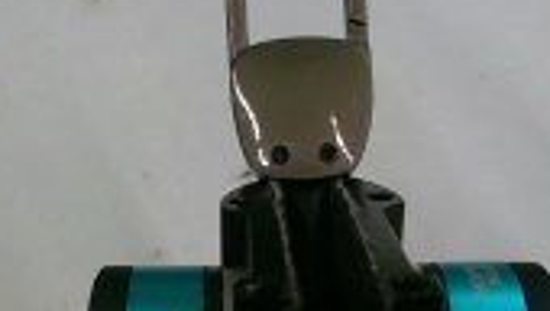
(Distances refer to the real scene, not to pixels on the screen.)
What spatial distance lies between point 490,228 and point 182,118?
0.14 metres

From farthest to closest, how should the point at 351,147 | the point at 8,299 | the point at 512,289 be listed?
the point at 8,299 > the point at 351,147 > the point at 512,289

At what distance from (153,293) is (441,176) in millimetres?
220

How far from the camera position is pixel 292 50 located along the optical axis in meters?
0.12

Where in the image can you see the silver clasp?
[292,34]

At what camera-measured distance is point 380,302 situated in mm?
80

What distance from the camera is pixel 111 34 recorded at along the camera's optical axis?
13.34 inches

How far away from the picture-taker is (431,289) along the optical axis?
0.08 m

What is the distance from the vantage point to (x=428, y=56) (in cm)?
31.9

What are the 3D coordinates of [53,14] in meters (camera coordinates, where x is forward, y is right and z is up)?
(0.348, -0.110, 0.069)

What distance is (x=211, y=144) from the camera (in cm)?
30.6

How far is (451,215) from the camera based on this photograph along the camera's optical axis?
283 mm

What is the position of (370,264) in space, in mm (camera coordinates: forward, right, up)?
(85, 11, -13)

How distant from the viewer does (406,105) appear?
0.31 meters

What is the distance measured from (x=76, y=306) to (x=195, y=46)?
0.13m

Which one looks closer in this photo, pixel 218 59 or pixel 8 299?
pixel 8 299

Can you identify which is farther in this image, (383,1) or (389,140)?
(383,1)
